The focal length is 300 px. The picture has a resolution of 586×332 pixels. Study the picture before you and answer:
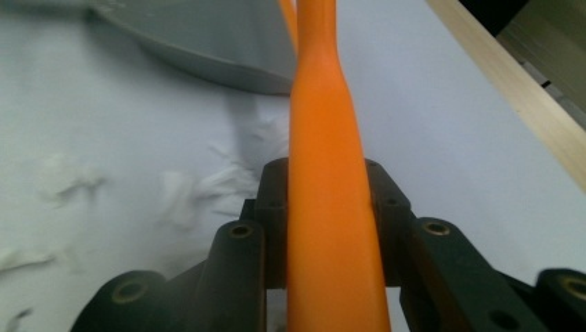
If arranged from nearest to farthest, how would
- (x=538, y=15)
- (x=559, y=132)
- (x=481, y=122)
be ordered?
1. (x=481, y=122)
2. (x=559, y=132)
3. (x=538, y=15)

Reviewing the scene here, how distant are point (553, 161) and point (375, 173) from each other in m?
0.20

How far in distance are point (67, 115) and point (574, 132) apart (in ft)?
1.29

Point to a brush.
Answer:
(325, 172)

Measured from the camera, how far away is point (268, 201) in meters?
0.08

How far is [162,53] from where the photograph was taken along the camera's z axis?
179 mm

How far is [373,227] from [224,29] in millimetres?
203

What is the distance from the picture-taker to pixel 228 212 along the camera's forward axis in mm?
144

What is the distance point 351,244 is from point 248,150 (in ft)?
0.35

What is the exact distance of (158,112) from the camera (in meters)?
0.17

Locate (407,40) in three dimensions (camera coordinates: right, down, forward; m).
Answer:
(0.104, -0.113, 0.270)

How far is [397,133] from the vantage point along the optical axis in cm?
19.8

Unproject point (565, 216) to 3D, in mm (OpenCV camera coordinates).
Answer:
(168, 31, 183)

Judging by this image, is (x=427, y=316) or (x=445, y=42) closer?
(x=427, y=316)

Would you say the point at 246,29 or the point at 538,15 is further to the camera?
the point at 538,15

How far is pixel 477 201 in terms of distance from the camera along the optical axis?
0.580 ft

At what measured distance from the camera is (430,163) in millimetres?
188

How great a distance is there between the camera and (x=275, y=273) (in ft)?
0.25
